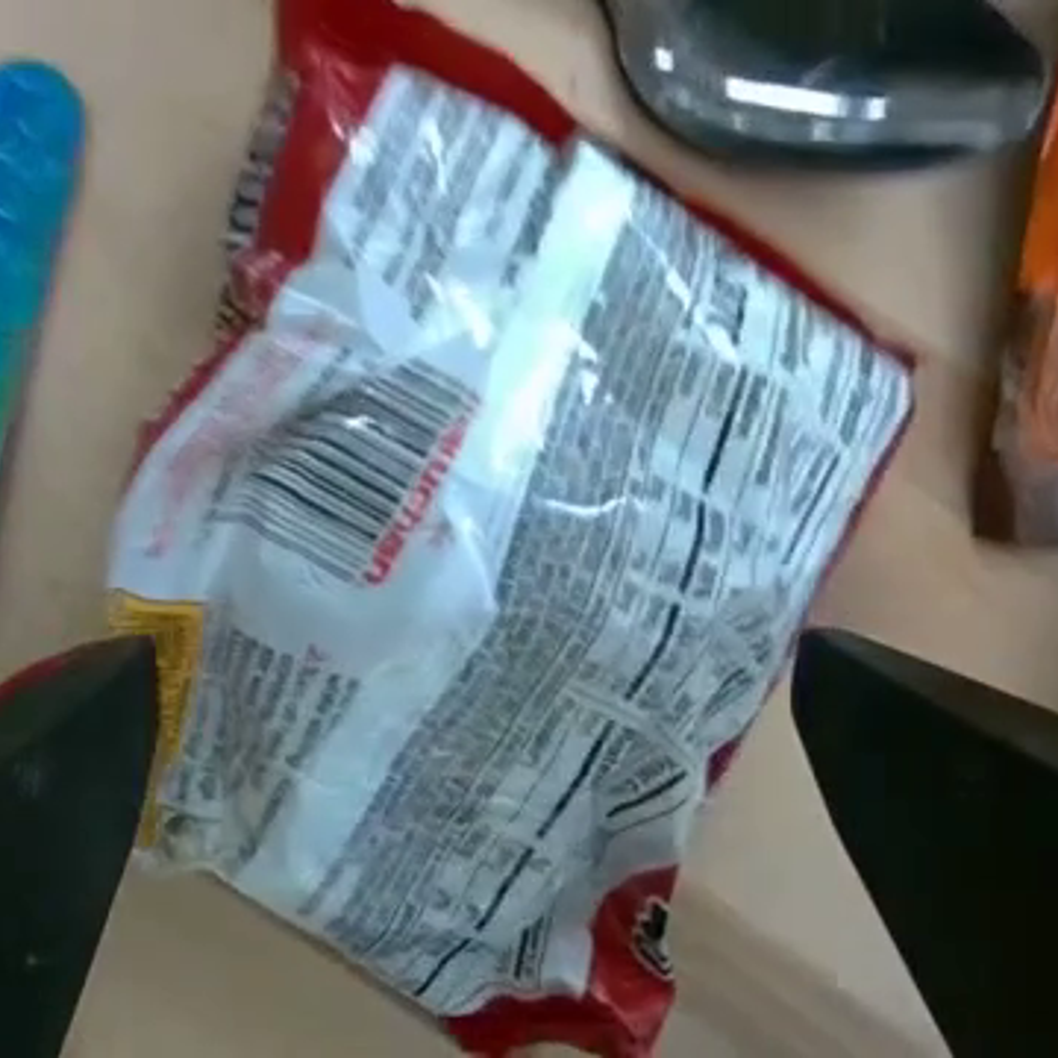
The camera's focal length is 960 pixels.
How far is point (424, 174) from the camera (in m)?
0.126
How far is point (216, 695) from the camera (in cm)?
11.3
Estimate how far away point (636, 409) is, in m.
0.125
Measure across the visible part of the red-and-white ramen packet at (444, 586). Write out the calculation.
Physical size ≈ 11.3 cm
Opposite edges: (305, 933), (619, 153)
Size in the image = √((619 − 305)² + (933 − 153)²) = 841 px
